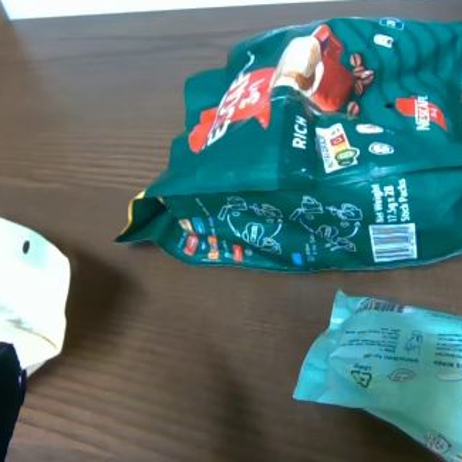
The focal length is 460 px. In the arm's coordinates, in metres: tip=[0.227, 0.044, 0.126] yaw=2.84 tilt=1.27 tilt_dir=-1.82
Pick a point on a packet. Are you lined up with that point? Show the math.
Packet: pixel (329, 175)
Where the gripper would land if lowered vertically: below the picture
Offset right in the picture ≈ 0.033 m
Offset up in the picture ≈ 0.133 m
Picture right, in the arm's axes = (cos(yaw), sin(yaw)) = (cos(2.84), sin(2.84)) = (-0.955, 0.297)
Picture up, in the arm's axes = (-sin(yaw), cos(yaw)) = (-0.297, -0.955)
Move = offset right × picture right + offset up × picture up = 0.033 × (-0.955, 0.297) + 0.133 × (-0.297, -0.955) = (-0.071, -0.117) m
Target = tip + move = (0.227, 0.044) + (-0.071, -0.117) = (0.156, -0.073) m
Distance to move = √((-0.071)² + (-0.117)²) = 0.137 m
Lined up (within 0.02 m)? 0.137 ≥ 0.02, so no
